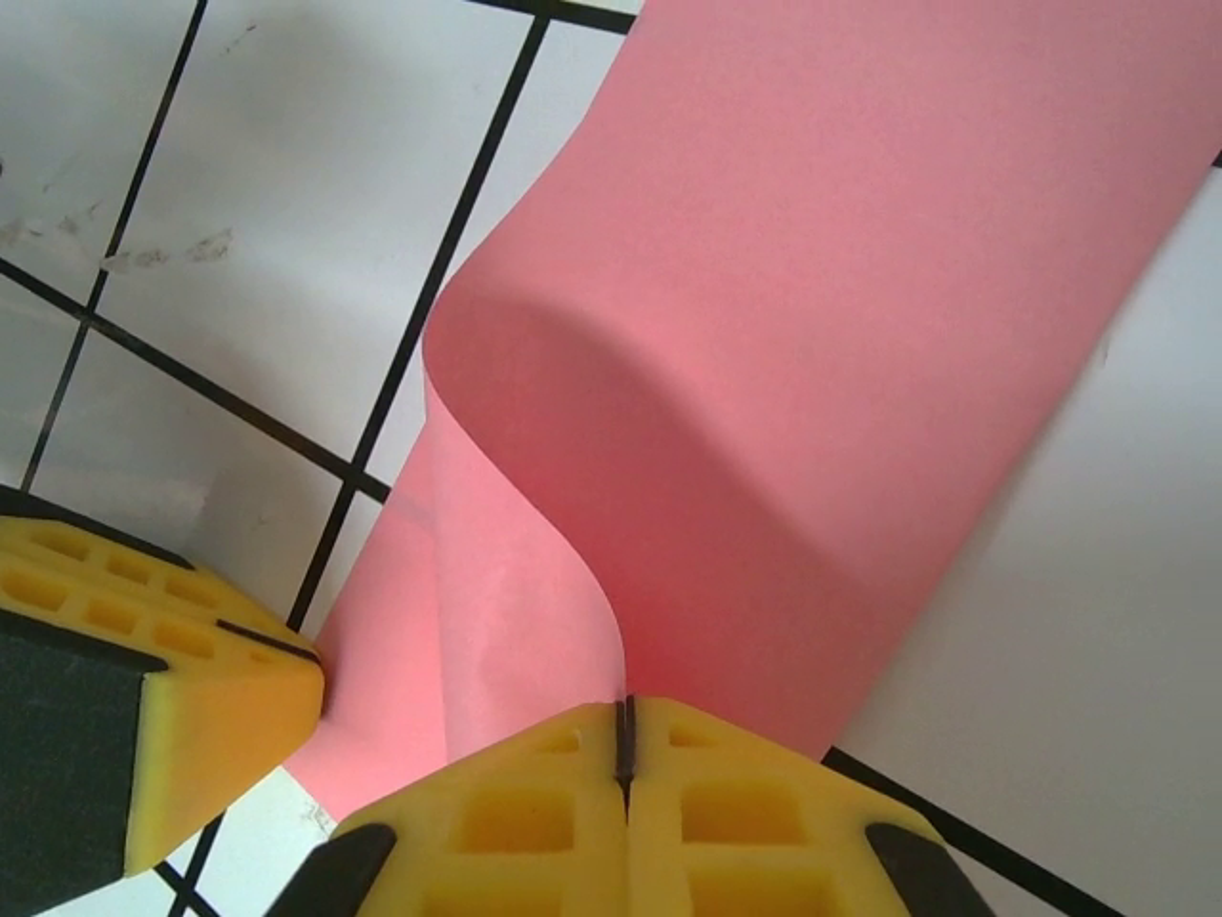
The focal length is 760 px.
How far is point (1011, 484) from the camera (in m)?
0.108
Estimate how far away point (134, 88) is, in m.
0.193
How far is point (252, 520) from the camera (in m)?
0.165
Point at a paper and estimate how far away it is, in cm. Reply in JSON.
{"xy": [745, 367], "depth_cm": 12.4}
